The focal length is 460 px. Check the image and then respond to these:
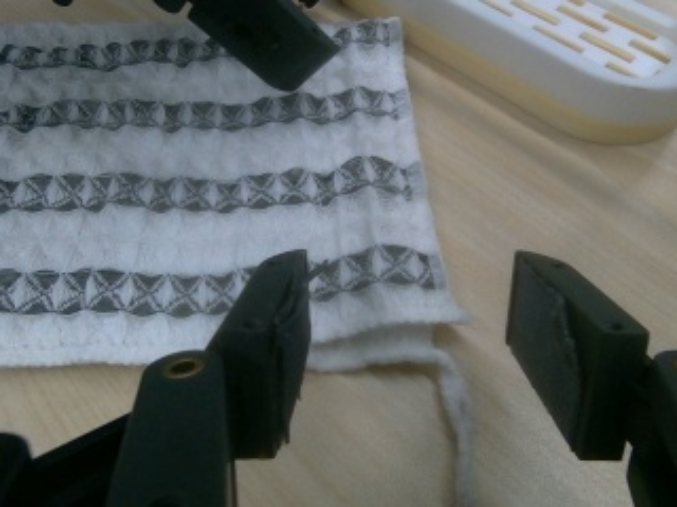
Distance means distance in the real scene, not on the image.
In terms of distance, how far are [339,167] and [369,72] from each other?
0.044 meters

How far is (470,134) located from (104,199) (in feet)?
0.407

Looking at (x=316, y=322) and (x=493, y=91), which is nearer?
(x=316, y=322)

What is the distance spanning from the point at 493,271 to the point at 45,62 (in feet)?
0.602

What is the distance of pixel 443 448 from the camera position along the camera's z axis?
0.112 meters

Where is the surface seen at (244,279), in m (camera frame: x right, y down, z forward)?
(-0.026, 0.007, 0.132)

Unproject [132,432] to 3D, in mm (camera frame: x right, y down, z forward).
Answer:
(-24, 21, 55)

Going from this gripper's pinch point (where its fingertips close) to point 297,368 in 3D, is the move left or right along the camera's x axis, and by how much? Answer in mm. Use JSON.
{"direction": "left", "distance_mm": 23}

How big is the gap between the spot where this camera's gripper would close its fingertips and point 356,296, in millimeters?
16

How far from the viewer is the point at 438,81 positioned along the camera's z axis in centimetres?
17.7

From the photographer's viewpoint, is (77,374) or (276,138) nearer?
(77,374)

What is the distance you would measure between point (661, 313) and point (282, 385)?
113 millimetres

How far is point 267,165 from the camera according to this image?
0.498 ft

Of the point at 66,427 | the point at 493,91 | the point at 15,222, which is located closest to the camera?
the point at 66,427

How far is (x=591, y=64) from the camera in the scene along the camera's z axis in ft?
0.462

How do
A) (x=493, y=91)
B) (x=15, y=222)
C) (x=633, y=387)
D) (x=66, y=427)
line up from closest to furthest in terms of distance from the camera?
(x=633, y=387) < (x=66, y=427) < (x=15, y=222) < (x=493, y=91)

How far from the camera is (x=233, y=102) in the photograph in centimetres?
16.7

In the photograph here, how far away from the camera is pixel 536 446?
0.361ft

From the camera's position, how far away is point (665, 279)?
13.0 centimetres

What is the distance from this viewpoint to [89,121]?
0.166m

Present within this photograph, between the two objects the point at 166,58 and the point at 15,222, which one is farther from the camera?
the point at 166,58

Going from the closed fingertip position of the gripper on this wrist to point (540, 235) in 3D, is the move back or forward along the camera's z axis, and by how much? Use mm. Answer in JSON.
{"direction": "forward", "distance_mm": 28}

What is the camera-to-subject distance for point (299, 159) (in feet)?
0.498

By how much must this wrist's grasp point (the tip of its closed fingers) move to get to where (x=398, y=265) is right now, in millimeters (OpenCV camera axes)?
(0, -3, 13)

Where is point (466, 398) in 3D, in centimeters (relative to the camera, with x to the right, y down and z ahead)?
(3.3, 3.7, 11.5)

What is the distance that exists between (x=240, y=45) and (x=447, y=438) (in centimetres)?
12.5
